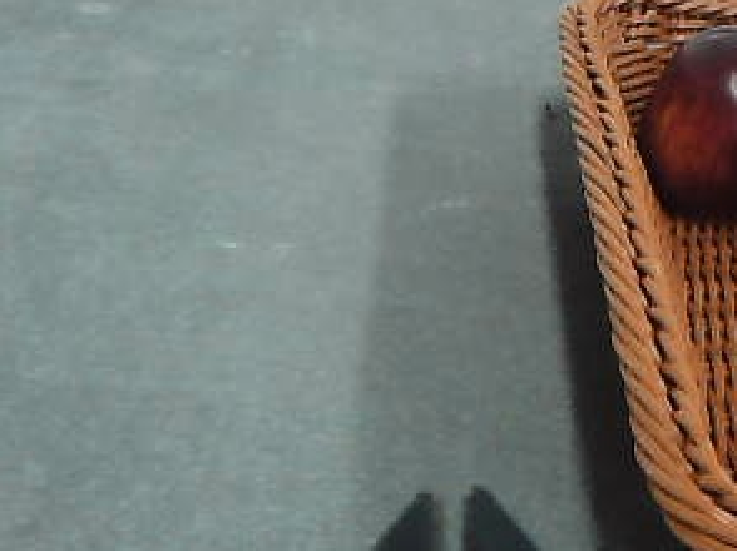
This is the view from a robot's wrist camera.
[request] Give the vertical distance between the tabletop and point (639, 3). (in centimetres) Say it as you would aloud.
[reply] Six centimetres
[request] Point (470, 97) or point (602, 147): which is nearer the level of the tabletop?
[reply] Point (470, 97)
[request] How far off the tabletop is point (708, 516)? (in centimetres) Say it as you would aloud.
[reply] Six centimetres
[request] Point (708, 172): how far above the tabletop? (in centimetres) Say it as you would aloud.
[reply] Three centimetres
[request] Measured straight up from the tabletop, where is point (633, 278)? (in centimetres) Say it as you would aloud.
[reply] Six centimetres
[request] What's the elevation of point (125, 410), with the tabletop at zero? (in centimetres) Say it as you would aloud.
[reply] Zero centimetres
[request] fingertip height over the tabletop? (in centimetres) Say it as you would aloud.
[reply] Eleven centimetres
